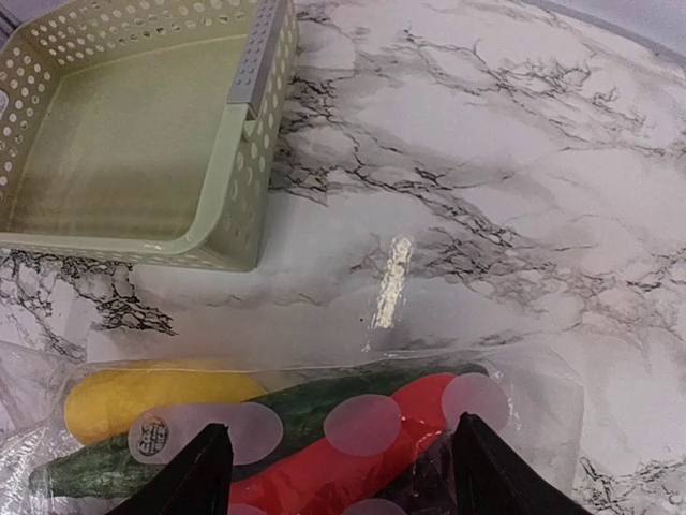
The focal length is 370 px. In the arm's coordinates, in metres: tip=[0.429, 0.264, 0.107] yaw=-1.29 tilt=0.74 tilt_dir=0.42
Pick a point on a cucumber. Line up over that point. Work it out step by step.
Cucumber: at (101, 471)
Going straight down, the gripper lands at: (362, 400)
Offset right in the image: about -0.107 m
Offset up in the image: about -0.034 m
Image right, in the arm's axes = (cos(yaw), sin(yaw)) = (cos(-1.29), sin(-1.29)) = (0.277, -0.961)
Image up, in the arm's axes = (-sin(yaw), cos(yaw)) = (0.961, 0.277)
Move = offset right * image right + offset up * image up = -0.107 * (0.277, -0.961) + (-0.034) * (0.961, 0.277) = (-0.062, 0.093) m
New position = tip + move = (0.429, 0.264) + (-0.062, 0.093) = (0.367, 0.357) m
Distance to move = sqrt((-0.062)^2 + 0.093^2) = 0.112 m
Lined up already (within 0.02 m)? 0.112 >= 0.02, so no
